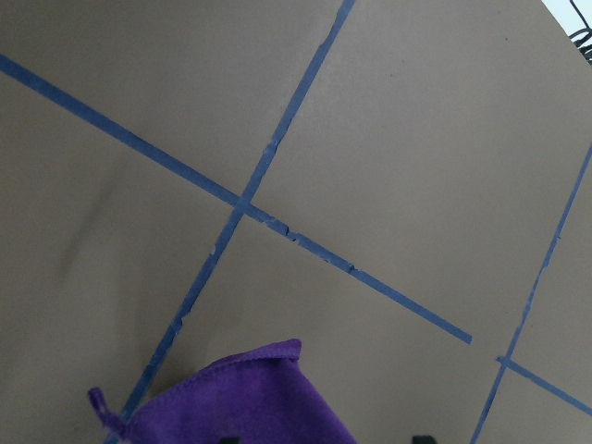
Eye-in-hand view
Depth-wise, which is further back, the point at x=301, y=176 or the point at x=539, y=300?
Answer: In this photo, of the point at x=301, y=176 and the point at x=539, y=300, the more distant one is the point at x=539, y=300.
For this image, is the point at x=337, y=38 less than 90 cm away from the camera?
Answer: Yep.
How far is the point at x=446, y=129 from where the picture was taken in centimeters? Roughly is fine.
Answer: The z-distance from the camera to the point at x=446, y=129 is 46 cm.
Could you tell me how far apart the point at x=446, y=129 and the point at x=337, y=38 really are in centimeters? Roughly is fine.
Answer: The segment joining the point at x=446, y=129 and the point at x=337, y=38 has a length of 16 cm.
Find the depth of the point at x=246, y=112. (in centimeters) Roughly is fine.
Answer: The point at x=246, y=112 appears at a camera distance of 36 cm.
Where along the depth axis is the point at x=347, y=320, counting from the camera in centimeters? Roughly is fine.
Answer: Seen from the camera, the point at x=347, y=320 lies at a depth of 42 cm.
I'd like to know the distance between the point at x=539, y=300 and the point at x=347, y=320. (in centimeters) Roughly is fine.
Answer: Measured in 3D, the distance from the point at x=539, y=300 to the point at x=347, y=320 is 30 cm.
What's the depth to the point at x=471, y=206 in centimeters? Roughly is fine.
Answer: The depth of the point at x=471, y=206 is 48 cm.
